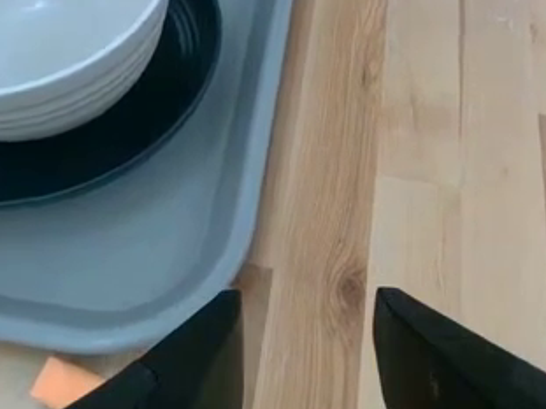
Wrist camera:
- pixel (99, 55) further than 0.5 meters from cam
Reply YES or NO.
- NO.
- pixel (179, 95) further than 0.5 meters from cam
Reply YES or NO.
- NO.
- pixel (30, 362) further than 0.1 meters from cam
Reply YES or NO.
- YES.
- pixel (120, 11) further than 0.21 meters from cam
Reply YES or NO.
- YES.
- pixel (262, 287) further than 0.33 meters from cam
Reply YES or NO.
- NO.
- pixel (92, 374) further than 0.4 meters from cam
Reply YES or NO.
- NO.
